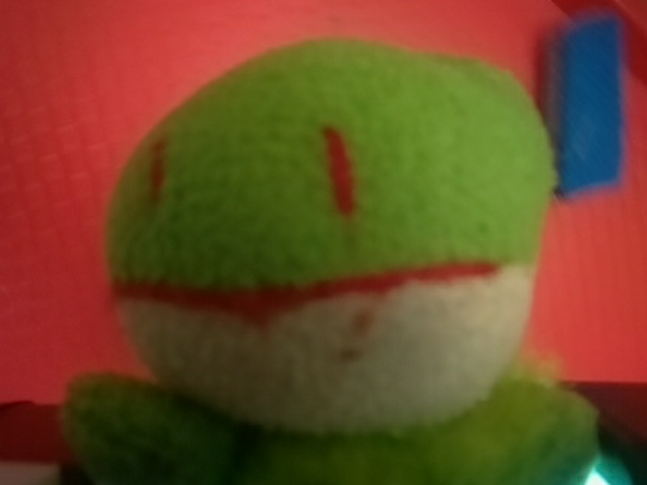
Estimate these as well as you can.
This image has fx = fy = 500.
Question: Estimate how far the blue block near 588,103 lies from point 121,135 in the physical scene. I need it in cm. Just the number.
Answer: 19.0

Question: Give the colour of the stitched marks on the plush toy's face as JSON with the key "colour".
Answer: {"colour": "red"}

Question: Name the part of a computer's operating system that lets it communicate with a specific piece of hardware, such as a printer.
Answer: A device driver

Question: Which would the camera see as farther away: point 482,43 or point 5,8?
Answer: point 482,43

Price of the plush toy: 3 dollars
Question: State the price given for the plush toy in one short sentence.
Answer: The plush toy costs 3 dollars.

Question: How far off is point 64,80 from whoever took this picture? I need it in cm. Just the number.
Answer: 18.4

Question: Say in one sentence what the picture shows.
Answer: A green and white plush toy with a stitched face is seen close up against a red background, with a blue object at the upper right.

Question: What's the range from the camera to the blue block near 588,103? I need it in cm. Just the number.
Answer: 20.4

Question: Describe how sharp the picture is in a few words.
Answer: Blurry and soft

